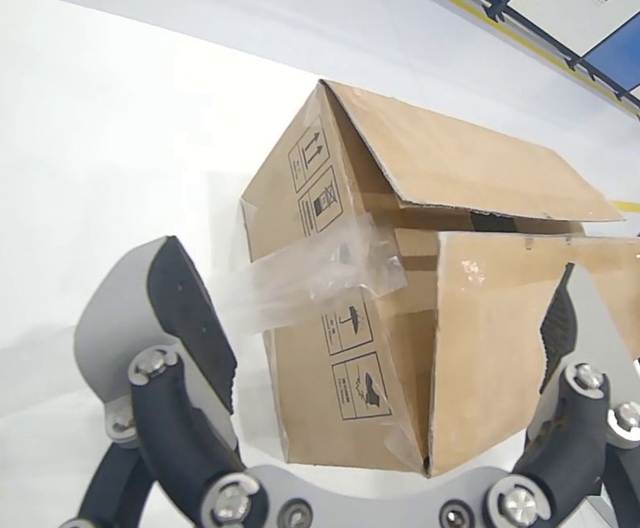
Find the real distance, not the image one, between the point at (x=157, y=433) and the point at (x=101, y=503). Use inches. 0.9 inches.
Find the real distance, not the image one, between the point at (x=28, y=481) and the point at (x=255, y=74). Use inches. 16.1 inches.
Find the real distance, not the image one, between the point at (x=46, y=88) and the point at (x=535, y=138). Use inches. 106.3 inches.
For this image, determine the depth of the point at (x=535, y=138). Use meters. 2.344 meters.
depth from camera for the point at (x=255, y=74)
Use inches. 17.3 inches.
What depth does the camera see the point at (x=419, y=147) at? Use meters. 0.226 meters.
